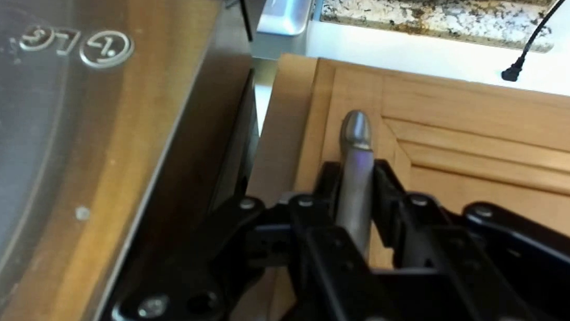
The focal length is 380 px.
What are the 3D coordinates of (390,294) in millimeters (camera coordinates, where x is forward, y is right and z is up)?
(89, 24, -31)

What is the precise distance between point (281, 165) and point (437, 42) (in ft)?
1.920

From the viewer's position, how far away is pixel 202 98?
0.447 feet

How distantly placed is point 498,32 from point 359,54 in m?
0.255

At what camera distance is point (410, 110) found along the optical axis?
230 mm

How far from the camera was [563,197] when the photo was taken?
215 millimetres

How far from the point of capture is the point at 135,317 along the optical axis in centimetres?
7.9

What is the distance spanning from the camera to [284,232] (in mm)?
118

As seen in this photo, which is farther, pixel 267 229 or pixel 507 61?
pixel 507 61

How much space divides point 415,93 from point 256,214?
0.525ft

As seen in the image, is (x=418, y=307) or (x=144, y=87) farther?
(x=144, y=87)

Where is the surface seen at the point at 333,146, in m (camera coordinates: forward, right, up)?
(0.209, 0.027, 0.008)

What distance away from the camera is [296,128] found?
0.228 m

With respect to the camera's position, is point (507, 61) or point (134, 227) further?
point (507, 61)

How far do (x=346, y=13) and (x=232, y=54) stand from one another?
0.595 meters

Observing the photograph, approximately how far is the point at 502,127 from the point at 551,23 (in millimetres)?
661

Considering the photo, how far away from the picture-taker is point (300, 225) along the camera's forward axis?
114 millimetres

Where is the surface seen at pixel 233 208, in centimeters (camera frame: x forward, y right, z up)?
(12.1, -1.6, -1.5)

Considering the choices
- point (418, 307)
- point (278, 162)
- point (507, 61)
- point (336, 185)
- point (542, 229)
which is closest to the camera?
point (418, 307)

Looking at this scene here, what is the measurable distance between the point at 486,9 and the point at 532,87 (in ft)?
0.556

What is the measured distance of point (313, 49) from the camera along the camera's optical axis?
672mm

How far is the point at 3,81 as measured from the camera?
0.124m

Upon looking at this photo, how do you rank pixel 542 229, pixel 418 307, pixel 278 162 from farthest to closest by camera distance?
pixel 278 162, pixel 542 229, pixel 418 307
